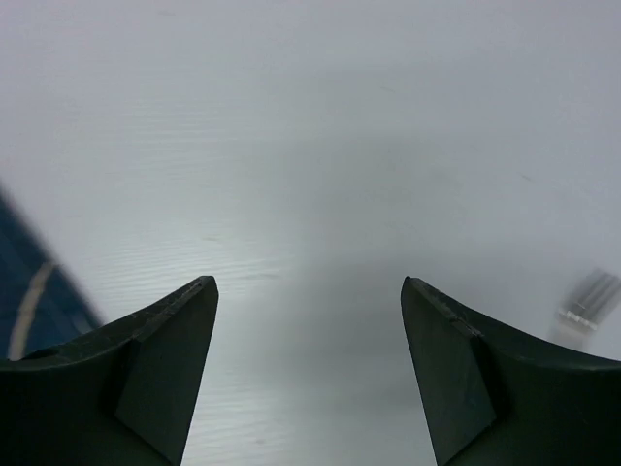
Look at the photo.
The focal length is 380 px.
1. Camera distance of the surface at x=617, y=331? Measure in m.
about 0.27 m
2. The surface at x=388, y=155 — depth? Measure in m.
about 0.28 m
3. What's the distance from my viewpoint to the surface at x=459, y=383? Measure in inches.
about 4 in
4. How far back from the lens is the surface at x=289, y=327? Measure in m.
about 0.26 m
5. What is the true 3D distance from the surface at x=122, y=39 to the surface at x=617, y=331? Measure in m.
about 0.43 m
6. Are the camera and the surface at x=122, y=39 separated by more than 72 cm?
no
